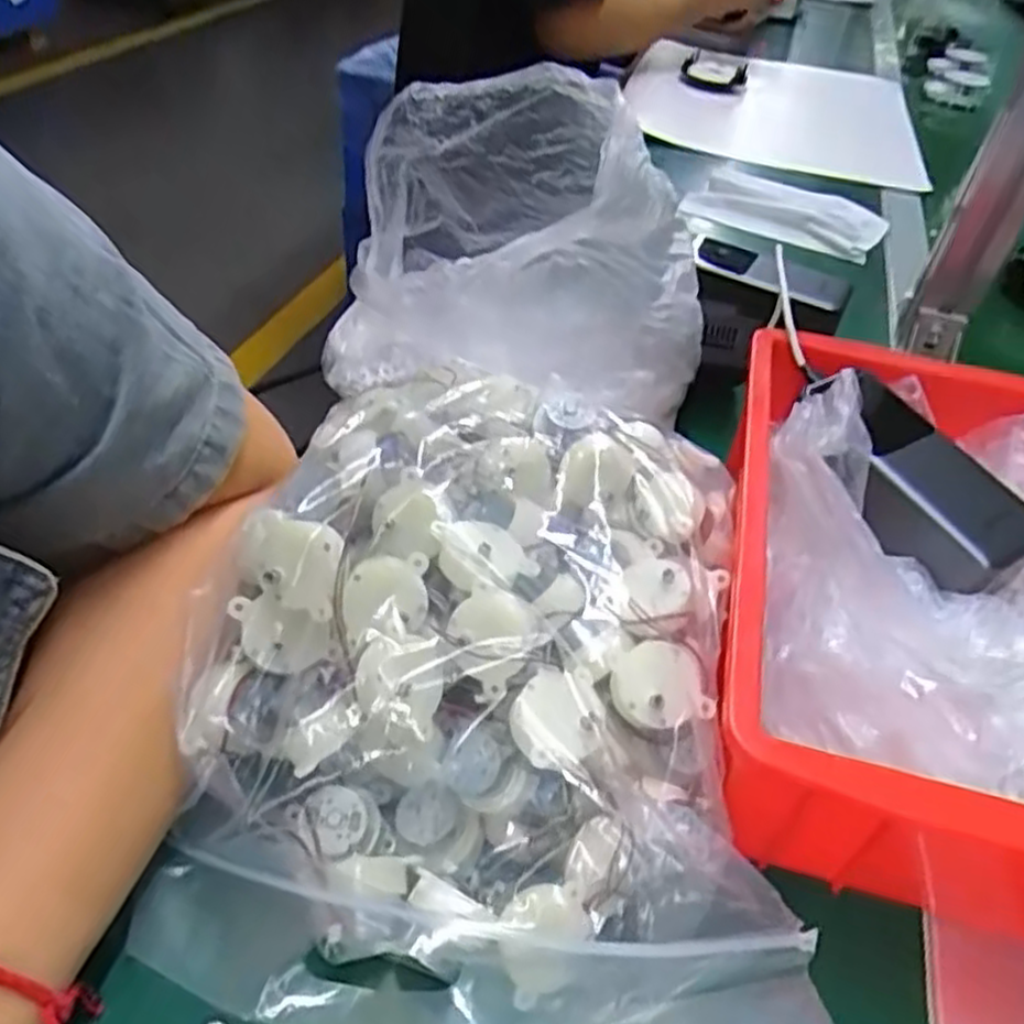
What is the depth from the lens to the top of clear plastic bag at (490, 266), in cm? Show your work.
Opposite edges: (323, 351), (701, 351)
Real size parallel to the image plane ≈ 21.2 cm
Size in the image = 701 - 323 = 378 px
Focal length ≈ 830 px
Distance from the camera = focal length * real size / size in the image = 830 * 21.2 / 378 = 46.6 cm
